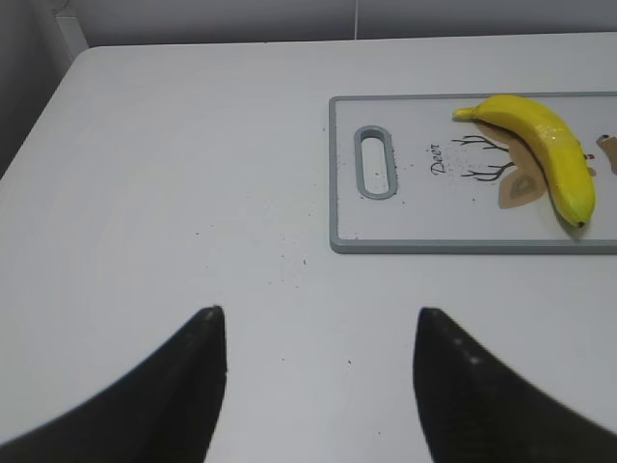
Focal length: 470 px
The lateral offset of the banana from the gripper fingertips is 22.8 cm to the right.
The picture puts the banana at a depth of 45.3 cm.
